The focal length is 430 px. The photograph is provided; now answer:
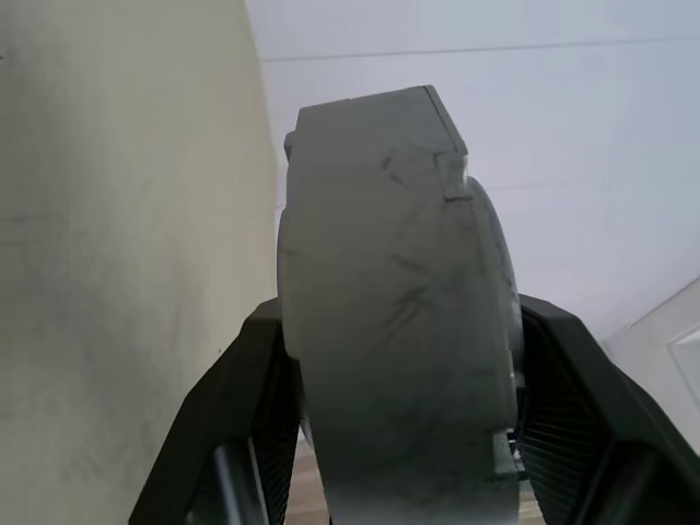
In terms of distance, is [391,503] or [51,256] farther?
[51,256]

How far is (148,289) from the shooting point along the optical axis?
0.198m

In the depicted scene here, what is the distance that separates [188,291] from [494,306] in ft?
0.734

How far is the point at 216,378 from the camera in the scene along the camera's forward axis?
0.219ft

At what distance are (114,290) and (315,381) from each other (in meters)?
0.133

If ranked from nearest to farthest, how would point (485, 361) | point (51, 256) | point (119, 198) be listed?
1. point (485, 361)
2. point (51, 256)
3. point (119, 198)

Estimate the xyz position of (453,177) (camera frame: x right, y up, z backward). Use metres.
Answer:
(0.018, 0.016, -0.074)

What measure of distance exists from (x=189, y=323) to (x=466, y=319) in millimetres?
221

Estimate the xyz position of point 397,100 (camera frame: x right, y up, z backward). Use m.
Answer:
(0.011, 0.038, -0.096)

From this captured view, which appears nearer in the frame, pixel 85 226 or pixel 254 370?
pixel 254 370

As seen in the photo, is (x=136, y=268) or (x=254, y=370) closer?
(x=254, y=370)

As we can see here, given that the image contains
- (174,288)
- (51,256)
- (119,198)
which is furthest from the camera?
(174,288)

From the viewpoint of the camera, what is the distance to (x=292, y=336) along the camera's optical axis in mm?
67

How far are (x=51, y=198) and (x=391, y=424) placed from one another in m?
0.127

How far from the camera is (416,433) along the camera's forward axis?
2.55 inches

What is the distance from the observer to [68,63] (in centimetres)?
14.5

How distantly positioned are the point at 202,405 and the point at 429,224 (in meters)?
0.045

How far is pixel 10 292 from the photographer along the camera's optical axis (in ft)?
0.358

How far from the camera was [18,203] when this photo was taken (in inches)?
4.54

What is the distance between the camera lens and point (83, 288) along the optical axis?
0.143m

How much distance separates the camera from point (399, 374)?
0.065 meters

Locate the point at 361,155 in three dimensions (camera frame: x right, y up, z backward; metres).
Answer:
(0.002, 0.022, -0.081)

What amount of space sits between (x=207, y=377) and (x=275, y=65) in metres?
0.689
